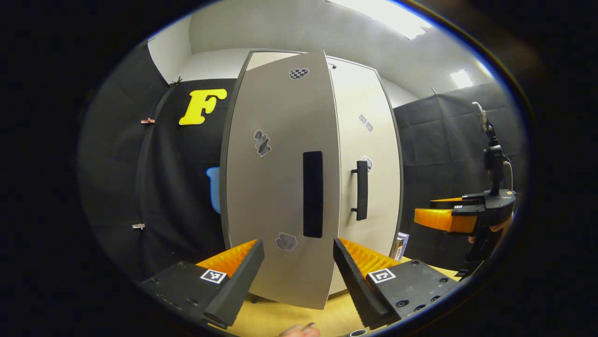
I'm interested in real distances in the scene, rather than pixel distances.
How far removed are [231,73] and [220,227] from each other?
124.9cm

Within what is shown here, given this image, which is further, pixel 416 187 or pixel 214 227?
pixel 416 187

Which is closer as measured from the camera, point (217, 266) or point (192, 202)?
point (217, 266)

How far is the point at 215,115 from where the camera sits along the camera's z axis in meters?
0.769

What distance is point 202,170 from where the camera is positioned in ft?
2.374

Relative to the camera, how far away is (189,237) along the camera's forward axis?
63.5 centimetres

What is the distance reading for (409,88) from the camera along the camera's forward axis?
1.416 meters

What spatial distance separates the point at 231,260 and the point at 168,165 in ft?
2.883

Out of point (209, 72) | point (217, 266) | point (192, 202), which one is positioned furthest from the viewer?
point (209, 72)

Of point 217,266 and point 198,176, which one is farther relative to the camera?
point 198,176

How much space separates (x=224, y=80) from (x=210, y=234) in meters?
1.182

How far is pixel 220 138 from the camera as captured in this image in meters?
0.774

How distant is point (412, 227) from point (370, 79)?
119.6cm

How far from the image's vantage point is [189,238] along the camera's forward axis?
2.079 feet

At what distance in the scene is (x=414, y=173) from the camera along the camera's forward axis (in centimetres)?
92.7

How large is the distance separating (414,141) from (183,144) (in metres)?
1.614

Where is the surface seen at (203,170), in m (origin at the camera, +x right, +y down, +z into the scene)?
(-0.533, -0.004, 0.725)

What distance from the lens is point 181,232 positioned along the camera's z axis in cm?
61.5

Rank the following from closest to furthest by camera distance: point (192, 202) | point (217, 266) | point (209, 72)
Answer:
point (217, 266) → point (192, 202) → point (209, 72)

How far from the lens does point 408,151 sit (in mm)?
973

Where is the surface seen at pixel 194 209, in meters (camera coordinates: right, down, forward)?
(-0.590, 0.251, 0.681)

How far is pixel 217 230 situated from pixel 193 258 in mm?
328

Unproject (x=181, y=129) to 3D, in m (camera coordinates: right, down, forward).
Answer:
(-0.708, -0.284, 0.670)
